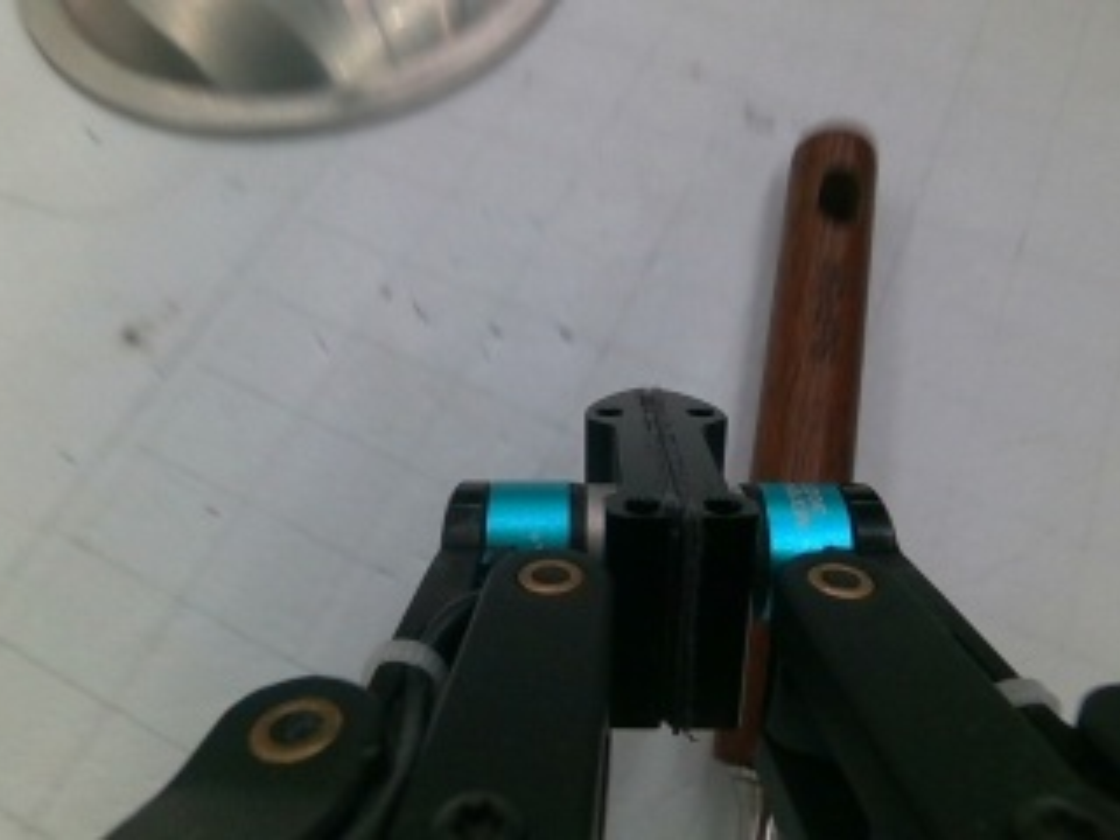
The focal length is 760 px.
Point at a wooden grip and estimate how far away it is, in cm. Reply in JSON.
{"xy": [817, 309], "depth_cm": 14.4}
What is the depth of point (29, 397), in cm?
14.9
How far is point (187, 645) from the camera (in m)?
0.130
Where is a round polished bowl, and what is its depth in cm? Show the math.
Position in the image: (211, 64)
Opposite edges: (54, 66), (488, 66)
Size in the image = 488 - 54 = 434 px
Physical size ≈ 10.4 cm
Depth = focal length · physical size / size in the image = 760 · 10.4 / 434 = 18.2 cm
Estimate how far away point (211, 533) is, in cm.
13.8
